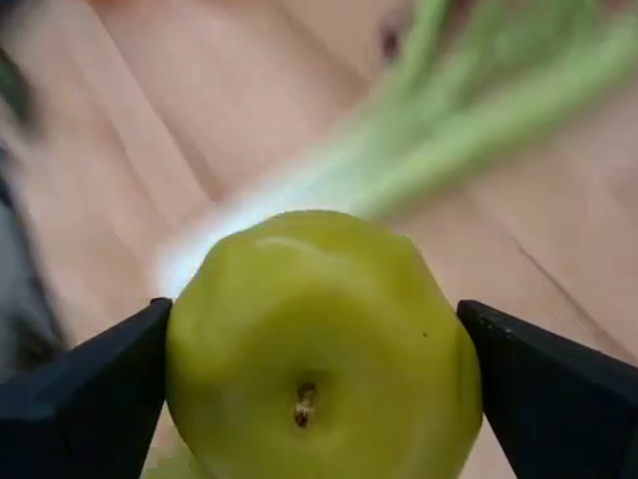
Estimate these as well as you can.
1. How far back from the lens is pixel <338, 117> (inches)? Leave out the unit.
12
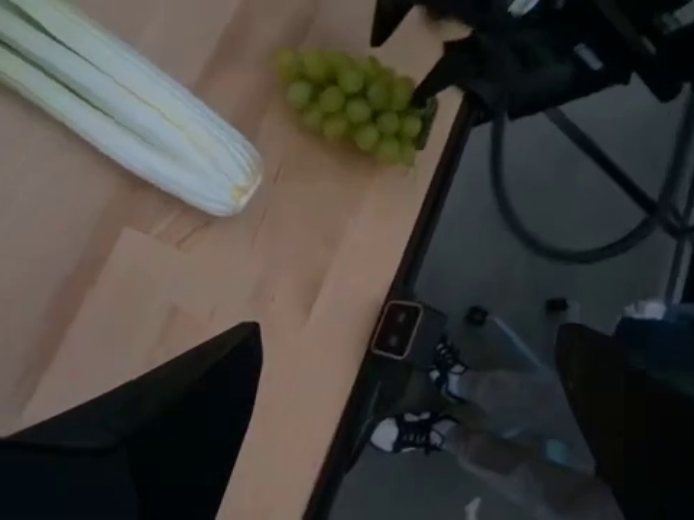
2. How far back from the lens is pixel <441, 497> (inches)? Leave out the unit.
58
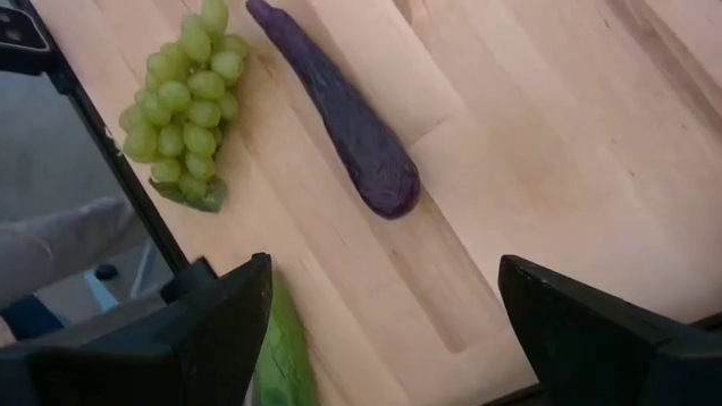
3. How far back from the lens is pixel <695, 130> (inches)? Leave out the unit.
7
